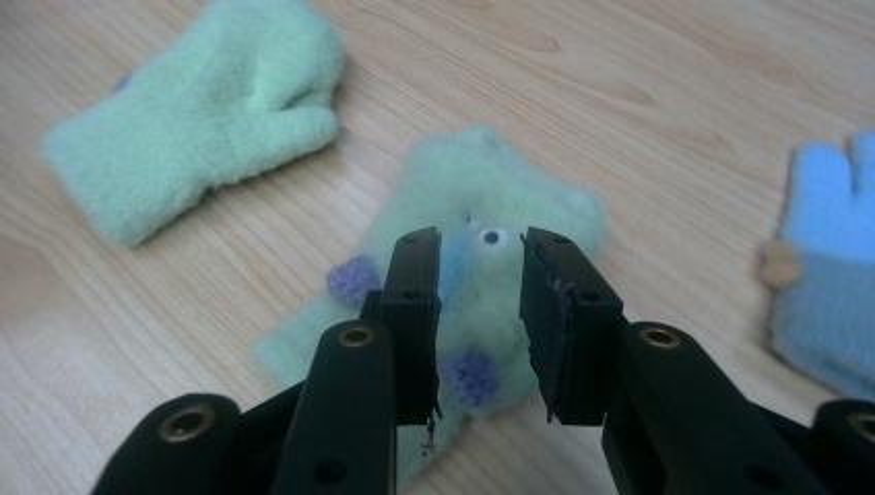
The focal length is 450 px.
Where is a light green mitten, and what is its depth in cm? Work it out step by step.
Pixel: (217, 112)
Edge pixels: (74, 198), (332, 32)
Size in the image = √((332 - 74)² + (198 - 32)²) = 307 px
Physical size ≈ 10.6 cm
Depth = focal length · physical size / size in the image = 450 · 10.6 / 307 = 15.5 cm
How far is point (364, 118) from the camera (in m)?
0.187
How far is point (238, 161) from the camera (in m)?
0.155
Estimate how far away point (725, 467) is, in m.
0.046
